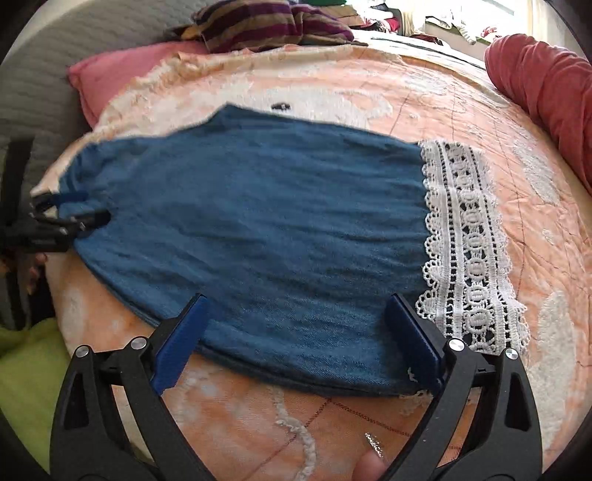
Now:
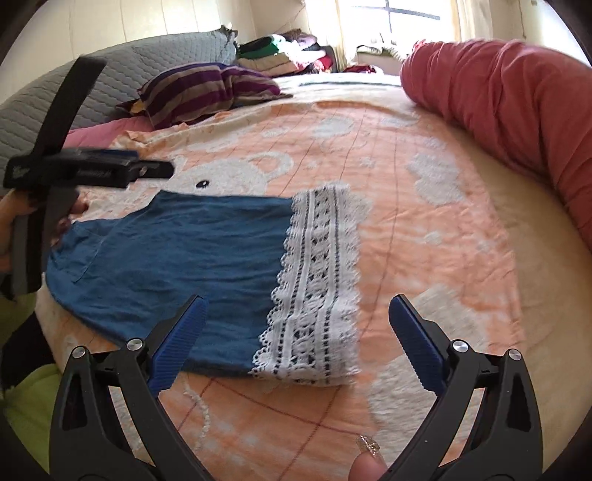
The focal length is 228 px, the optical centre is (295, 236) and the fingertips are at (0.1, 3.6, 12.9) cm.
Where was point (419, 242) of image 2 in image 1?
[541, 237]
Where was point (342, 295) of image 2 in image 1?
[502, 286]
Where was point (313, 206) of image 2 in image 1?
[448, 161]
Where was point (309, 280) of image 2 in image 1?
[466, 258]
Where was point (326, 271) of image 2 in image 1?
[486, 250]
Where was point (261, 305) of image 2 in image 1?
[406, 286]
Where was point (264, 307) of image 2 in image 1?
[411, 290]
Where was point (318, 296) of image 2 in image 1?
[479, 283]
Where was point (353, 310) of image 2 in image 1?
[523, 308]
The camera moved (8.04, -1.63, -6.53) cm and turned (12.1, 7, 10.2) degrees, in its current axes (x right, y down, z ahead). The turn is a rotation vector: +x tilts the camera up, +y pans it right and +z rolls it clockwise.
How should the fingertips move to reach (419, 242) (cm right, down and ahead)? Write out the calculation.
In image 1: (541, 237)
Lens distortion: too large to triangulate
Depth by eye ≈ 20.5 cm
Right of the camera ≈ 12.5 cm
Down from the camera ≈ 0.6 cm
Offset = (right, down, depth) - fingertips = (12.5, 0.6, 20.5) - (0.1, 3.6, 12.9) = (12.4, -3.0, 7.6) cm
Would the fingertips close on that exact spot? no
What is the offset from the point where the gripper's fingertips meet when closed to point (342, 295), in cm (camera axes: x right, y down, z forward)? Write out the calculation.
In image 1: (502, 286)
Lens distortion: too large to triangulate
Depth by eye ≈ 16.3 cm
Right of the camera ≈ 3.5 cm
Down from the camera ≈ 4.4 cm
Offset = (right, down, depth) - fingertips = (3.5, 4.4, 16.3) - (0.1, 3.6, 12.9) = (3.4, 0.8, 3.4) cm
Would the fingertips close on that exact spot? no
